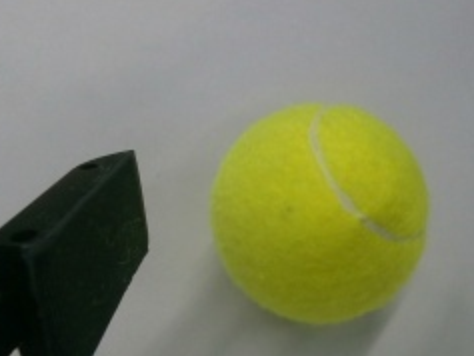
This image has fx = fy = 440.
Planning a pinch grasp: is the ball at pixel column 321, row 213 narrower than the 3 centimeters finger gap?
Nope.
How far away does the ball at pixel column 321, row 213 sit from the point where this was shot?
Roughly 10.4 centimeters from the viewpoint.
